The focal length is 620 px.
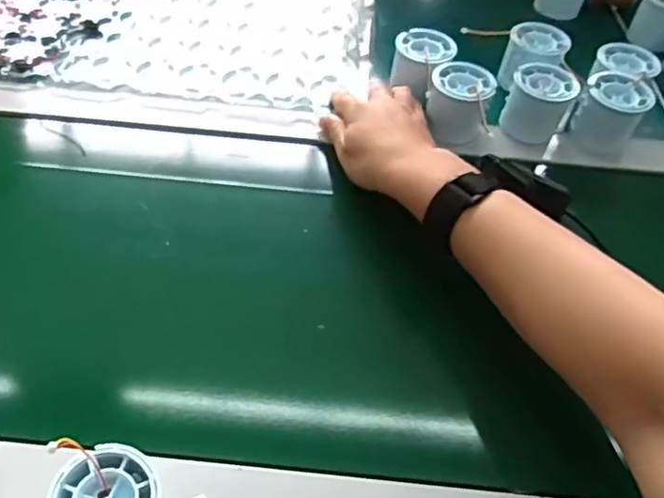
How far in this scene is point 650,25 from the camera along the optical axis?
0.70 m

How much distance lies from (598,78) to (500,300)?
272mm

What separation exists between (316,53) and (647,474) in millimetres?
470

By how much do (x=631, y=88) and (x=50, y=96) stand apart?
20.75 inches

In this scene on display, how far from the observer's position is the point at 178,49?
0.62 meters

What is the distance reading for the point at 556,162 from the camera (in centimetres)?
60.2

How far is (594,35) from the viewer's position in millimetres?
757

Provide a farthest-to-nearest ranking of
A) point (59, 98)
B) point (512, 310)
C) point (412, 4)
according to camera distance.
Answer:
point (412, 4)
point (59, 98)
point (512, 310)

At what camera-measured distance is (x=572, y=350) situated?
381 millimetres

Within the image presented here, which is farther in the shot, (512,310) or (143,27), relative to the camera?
(143,27)

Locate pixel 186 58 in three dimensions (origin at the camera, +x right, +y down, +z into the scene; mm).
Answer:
(-147, -191, 609)

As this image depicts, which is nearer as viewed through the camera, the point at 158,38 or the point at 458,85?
the point at 458,85

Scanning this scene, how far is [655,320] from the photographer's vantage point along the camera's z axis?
1.140 ft

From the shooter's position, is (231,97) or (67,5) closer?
(231,97)

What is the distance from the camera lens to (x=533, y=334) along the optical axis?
1.321 feet

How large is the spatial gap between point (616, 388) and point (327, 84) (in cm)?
38.4

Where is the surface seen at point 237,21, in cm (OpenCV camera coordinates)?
(-10.5, -24.9, 67.0)

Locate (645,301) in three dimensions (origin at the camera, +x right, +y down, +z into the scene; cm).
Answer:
(17.1, 2.9, 35.8)

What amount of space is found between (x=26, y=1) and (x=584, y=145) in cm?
58.6

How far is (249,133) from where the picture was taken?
0.57 metres

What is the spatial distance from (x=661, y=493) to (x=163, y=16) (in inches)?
23.82

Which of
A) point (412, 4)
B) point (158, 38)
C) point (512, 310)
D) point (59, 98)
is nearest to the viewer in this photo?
point (512, 310)

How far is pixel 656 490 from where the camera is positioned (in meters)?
0.32
